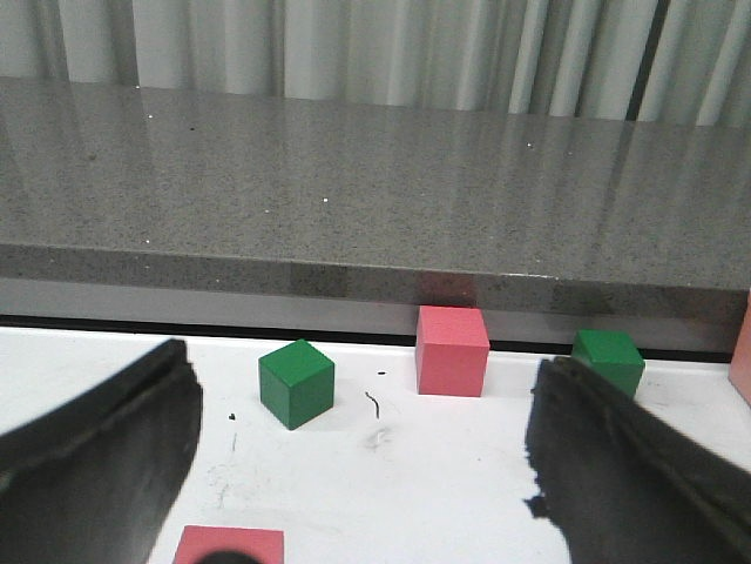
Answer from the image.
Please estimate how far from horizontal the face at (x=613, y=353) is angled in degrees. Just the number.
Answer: 2
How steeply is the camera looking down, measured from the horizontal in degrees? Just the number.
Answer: 32
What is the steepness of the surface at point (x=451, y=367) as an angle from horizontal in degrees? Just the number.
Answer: 89
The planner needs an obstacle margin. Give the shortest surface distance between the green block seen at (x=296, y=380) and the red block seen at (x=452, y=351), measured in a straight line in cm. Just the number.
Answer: 8
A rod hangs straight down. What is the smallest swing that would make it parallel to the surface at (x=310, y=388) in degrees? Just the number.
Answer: 2
